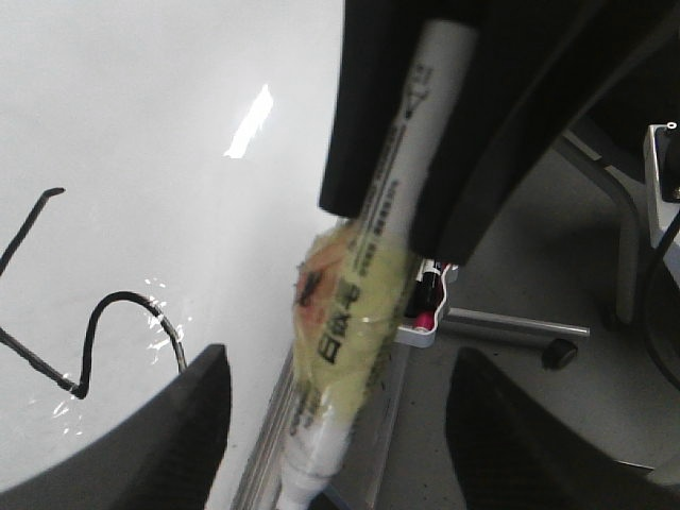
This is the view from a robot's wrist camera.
What's the distance to point (x=292, y=477) from the camera position?
about 4.9 in

How far is point (x=208, y=65) from me, looking through this camera?
about 12.0 in

How much distance separates the camera from point (x=190, y=311)?
about 9.9 in

